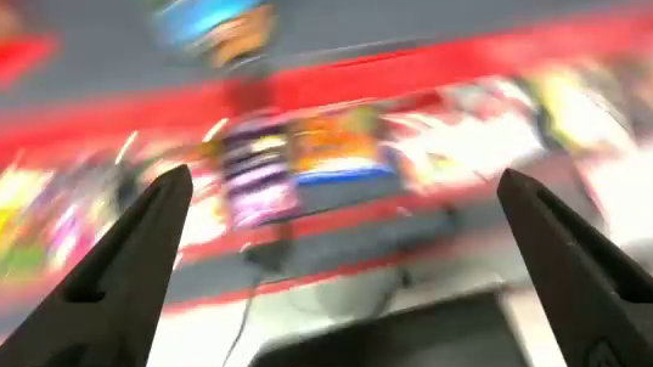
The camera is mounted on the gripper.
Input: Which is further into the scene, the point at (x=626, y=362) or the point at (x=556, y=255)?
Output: The point at (x=556, y=255)
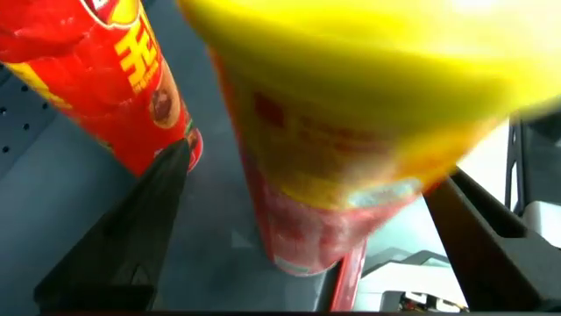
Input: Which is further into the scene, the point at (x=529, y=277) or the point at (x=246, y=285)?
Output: The point at (x=246, y=285)
